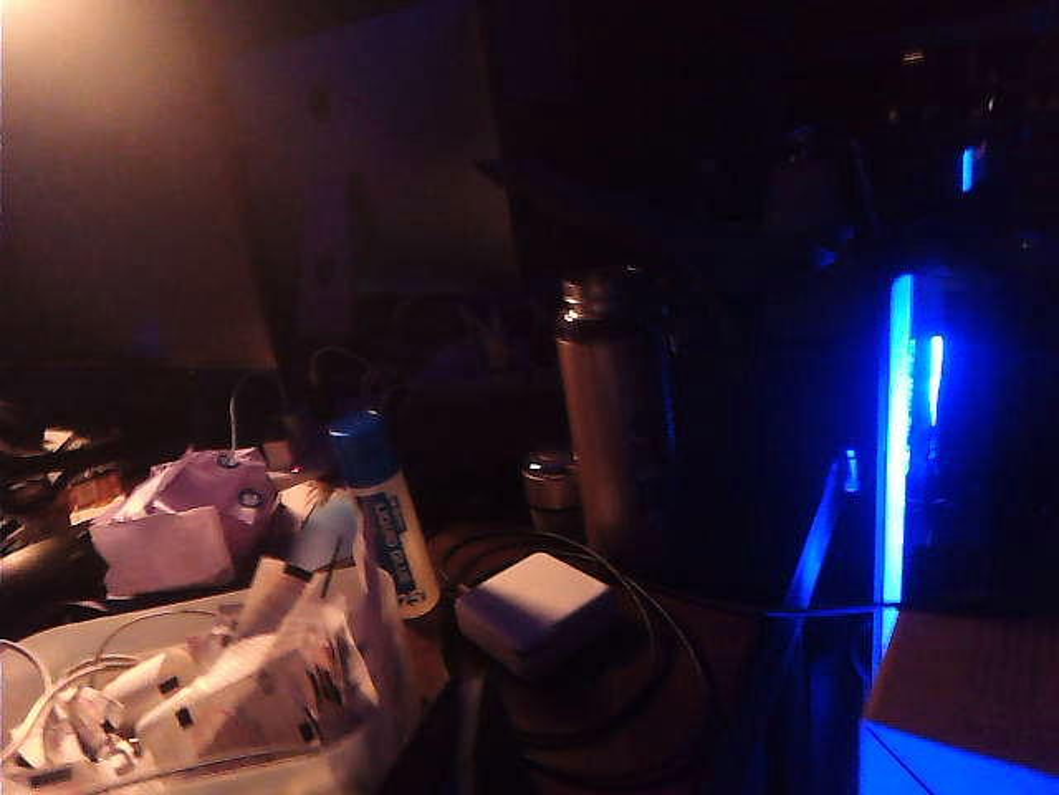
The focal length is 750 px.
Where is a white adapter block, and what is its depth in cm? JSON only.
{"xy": [535, 608], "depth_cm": 47.2}
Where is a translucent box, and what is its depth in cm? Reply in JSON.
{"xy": [197, 754], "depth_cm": 33.2}
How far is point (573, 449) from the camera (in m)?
0.608
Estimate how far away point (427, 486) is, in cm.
74.1
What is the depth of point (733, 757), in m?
0.398
